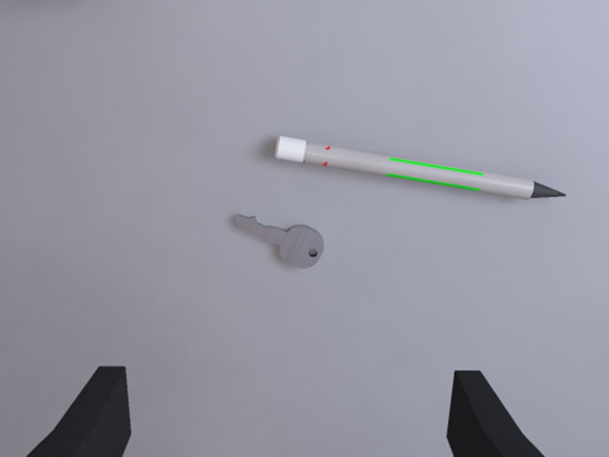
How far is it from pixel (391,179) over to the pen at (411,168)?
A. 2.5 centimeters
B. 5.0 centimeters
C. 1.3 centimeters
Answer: C
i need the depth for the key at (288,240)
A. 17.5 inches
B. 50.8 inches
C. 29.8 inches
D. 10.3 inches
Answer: D
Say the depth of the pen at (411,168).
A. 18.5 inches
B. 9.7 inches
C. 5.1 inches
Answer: B
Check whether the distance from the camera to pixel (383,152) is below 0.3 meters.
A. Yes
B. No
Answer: A
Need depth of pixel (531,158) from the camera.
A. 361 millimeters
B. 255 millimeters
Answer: B
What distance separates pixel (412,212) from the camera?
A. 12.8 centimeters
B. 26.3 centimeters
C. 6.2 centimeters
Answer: B
